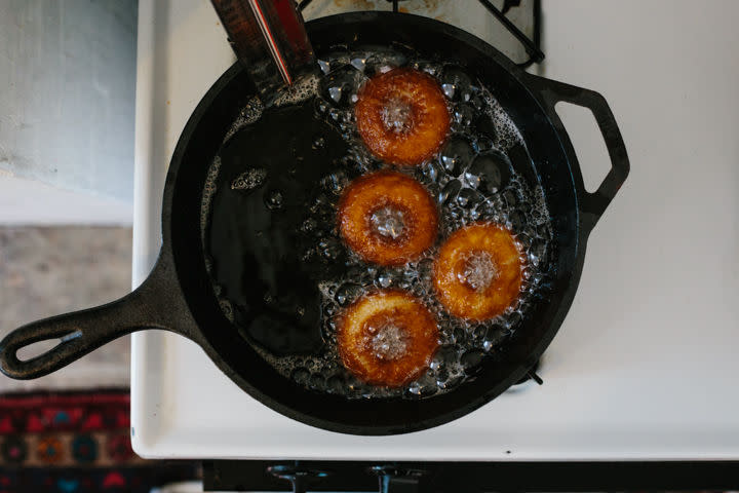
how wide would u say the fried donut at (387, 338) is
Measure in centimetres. About 7.4 cm
